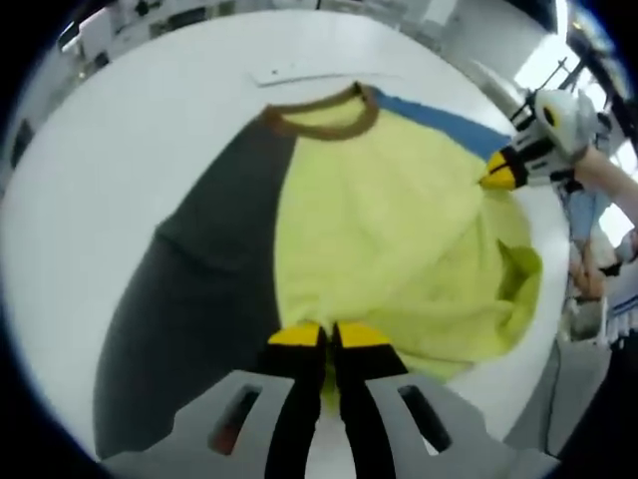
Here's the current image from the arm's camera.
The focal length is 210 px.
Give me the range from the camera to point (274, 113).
about 18 centimeters
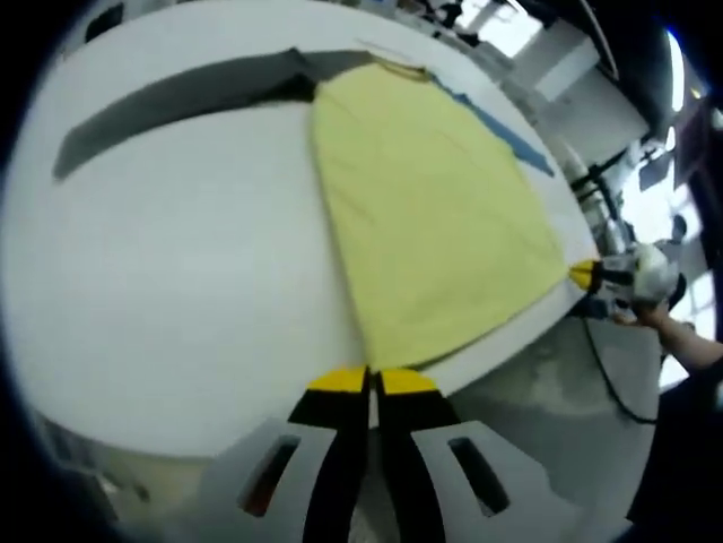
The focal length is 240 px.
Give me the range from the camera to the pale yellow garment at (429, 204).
about 20 centimeters
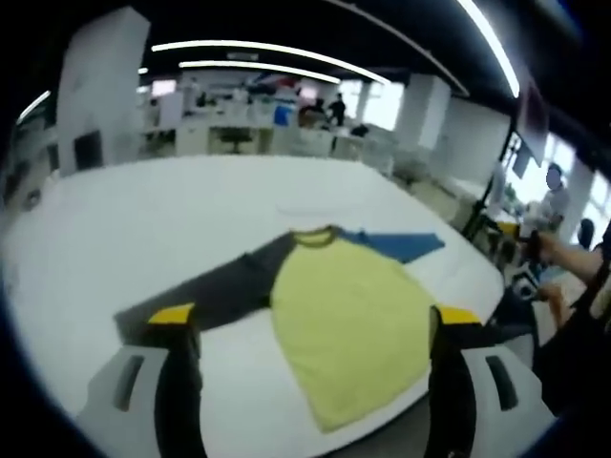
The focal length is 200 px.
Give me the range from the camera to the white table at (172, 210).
about 50 centimeters
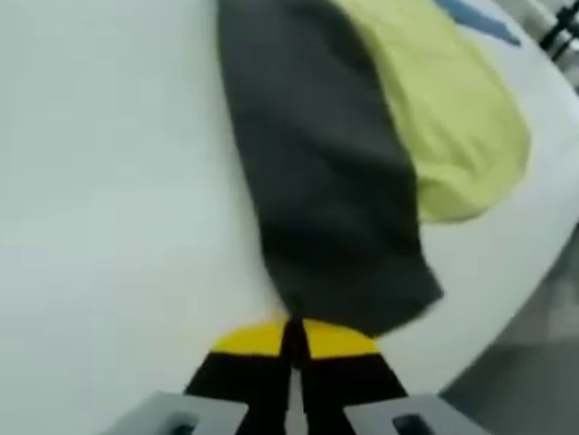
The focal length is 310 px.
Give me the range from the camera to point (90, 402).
about 9 centimeters
